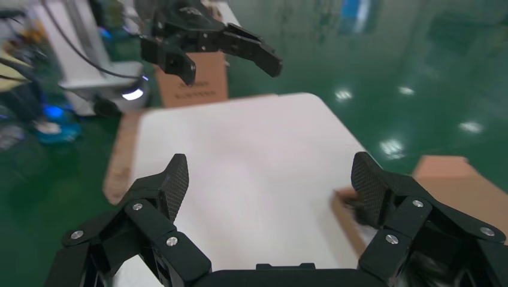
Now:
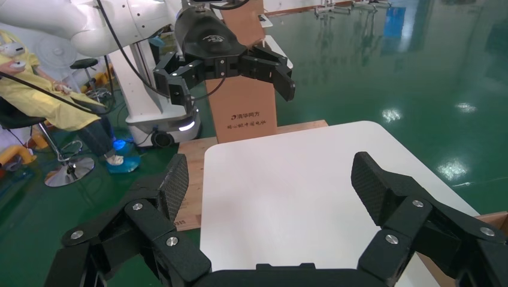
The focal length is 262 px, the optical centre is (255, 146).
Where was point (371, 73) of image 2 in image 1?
[326, 51]
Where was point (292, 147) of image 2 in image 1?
[234, 116]
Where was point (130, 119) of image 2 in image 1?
[65, 84]
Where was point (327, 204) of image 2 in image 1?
[262, 172]
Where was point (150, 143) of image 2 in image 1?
[92, 112]
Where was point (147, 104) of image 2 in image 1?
[85, 68]
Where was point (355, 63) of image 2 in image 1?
[312, 40]
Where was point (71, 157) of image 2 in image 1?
out of view
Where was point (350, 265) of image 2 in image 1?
[277, 228]
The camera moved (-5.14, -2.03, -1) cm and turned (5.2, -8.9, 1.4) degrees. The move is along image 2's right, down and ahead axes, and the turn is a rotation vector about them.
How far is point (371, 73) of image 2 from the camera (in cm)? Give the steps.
In image 1: (326, 51)
Lens distortion: small
Without the rotation = (326, 51) rotated by (-5.2, 8.9, -1.4) degrees = (367, 71)
Parallax in x = 367 - 371 = -4 px, too small to triangulate
Estimated depth ≈ 275.2 cm
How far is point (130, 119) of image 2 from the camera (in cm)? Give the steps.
In image 1: (65, 84)
Lens distortion: small
Without the rotation = (65, 84) rotated by (-5.2, 8.9, -1.4) degrees = (123, 117)
Parallax in x = 123 - 130 = -7 px, too small to triangulate
Estimated depth ≈ 207.5 cm
